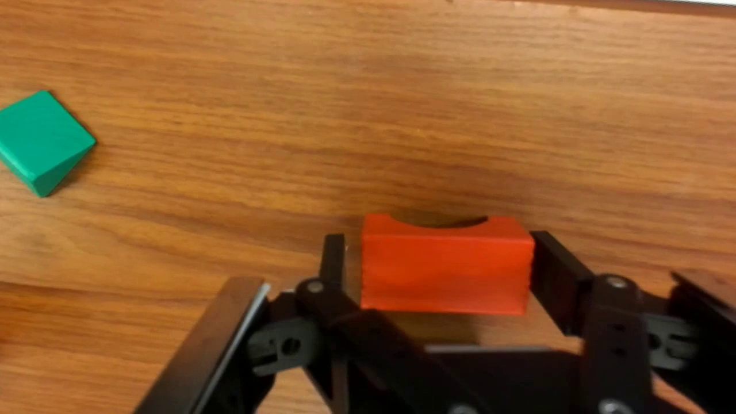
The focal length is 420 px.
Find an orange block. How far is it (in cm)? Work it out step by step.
Location: (445, 275)
Edges: (361, 263), (532, 266)
Span in the image = √((532 − 361)² + (266 − 263)²) = 171 px
Physical span ≈ 6.0 cm
Depth = focal length × physical span ÷ span in the image = 420 × 6.0 ÷ 171 = 14.7 cm
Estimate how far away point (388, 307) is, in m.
0.15
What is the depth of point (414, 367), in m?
0.08
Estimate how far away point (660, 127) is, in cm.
15.8
